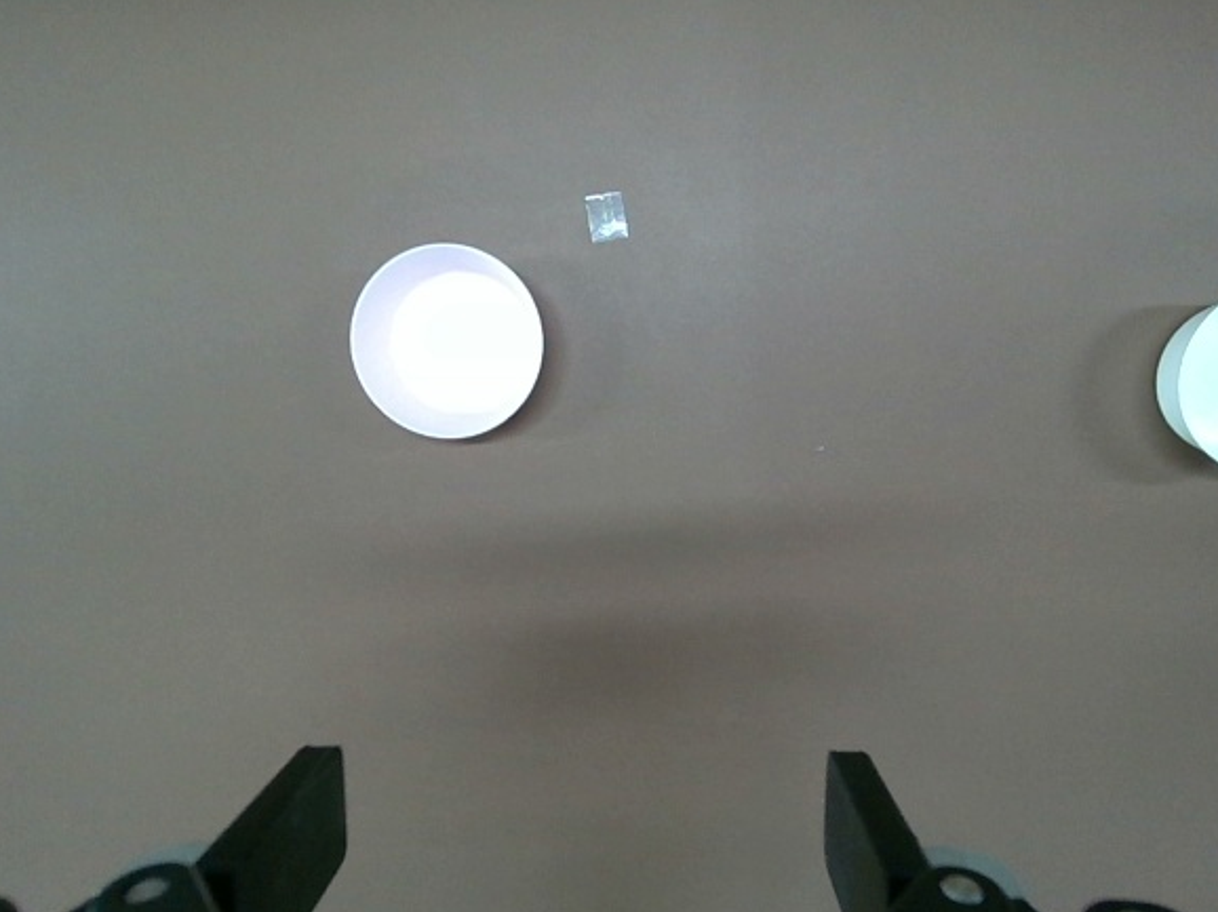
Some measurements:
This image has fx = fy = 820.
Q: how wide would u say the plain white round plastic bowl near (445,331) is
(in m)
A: I'd estimate 0.120 m.
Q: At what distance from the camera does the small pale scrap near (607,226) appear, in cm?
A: About 53.4 cm from the camera.
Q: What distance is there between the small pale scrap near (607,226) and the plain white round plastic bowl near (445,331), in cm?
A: Looks like 12.7 cm.
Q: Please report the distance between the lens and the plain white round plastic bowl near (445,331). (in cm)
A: It's 53.7 cm away.
